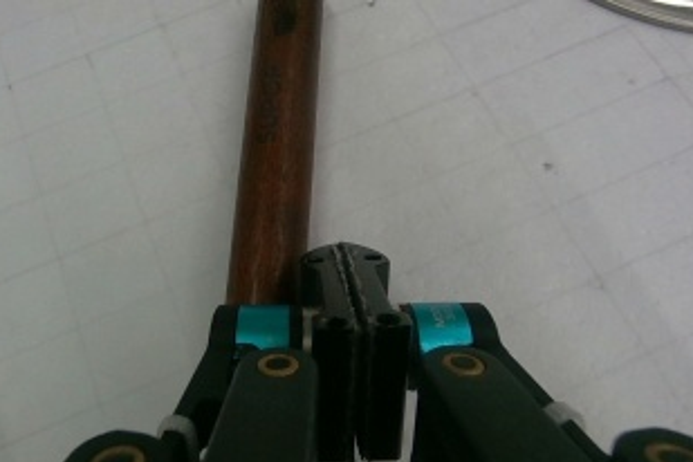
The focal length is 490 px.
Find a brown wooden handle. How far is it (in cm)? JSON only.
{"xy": [270, 218], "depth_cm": 9.3}
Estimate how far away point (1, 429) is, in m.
0.112
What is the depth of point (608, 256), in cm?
11.4
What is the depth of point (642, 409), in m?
0.104
